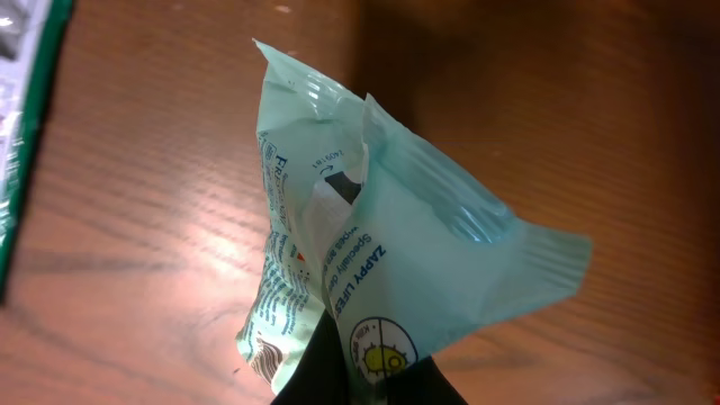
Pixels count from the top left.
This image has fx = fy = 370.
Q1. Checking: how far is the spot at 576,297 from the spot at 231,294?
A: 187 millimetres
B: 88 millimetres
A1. A: 187 millimetres

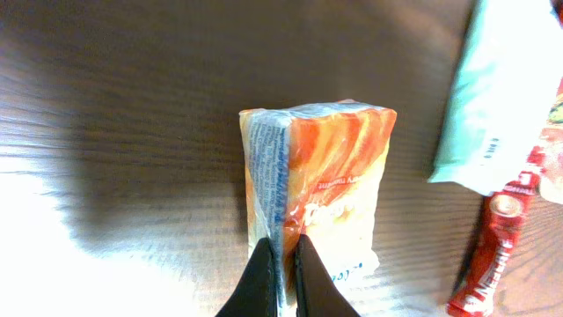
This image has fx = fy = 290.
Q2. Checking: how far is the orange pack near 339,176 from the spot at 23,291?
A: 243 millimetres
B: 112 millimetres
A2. B: 112 millimetres

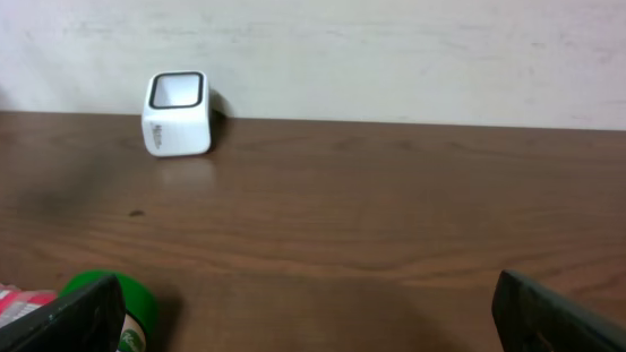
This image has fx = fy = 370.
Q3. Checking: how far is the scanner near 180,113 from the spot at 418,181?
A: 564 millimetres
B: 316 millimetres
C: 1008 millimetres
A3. B: 316 millimetres

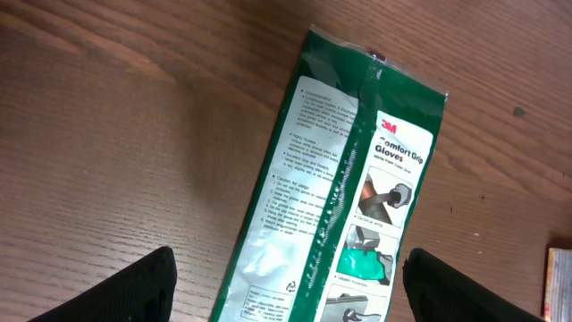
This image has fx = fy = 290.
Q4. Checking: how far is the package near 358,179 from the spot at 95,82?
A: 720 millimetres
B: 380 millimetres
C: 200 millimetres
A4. C: 200 millimetres

